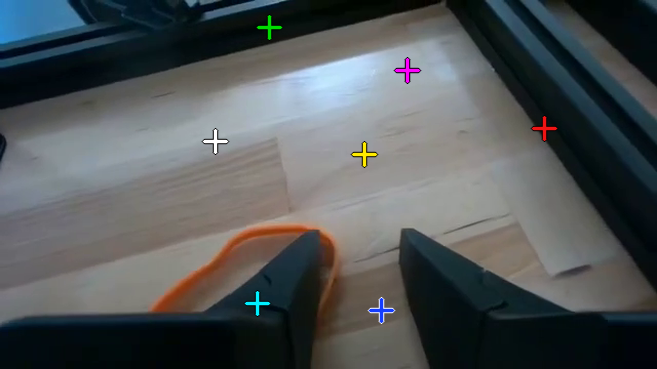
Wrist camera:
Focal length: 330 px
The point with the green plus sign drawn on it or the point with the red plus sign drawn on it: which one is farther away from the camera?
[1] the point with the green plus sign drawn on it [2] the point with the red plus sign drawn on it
[1]
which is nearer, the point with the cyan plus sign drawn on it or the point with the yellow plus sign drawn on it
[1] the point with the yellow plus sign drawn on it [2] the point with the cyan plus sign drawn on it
[2]
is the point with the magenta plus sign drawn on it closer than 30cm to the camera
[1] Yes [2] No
[1]
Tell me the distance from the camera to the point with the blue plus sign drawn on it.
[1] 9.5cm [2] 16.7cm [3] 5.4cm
[1]
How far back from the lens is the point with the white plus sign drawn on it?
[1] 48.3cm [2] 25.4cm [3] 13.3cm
[3]
